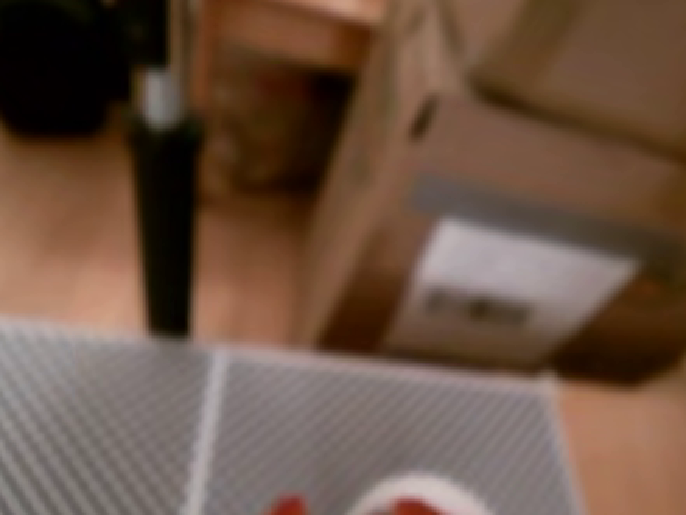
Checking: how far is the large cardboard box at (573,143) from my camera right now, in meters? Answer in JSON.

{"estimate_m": 0.397}

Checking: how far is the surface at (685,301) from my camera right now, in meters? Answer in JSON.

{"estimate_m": 0.568}

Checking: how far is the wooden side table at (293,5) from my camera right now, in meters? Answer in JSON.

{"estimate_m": 0.652}

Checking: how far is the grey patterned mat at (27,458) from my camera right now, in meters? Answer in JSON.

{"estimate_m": 0.335}

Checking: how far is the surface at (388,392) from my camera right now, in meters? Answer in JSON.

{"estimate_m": 0.426}

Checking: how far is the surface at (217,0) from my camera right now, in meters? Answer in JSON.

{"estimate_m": 0.655}

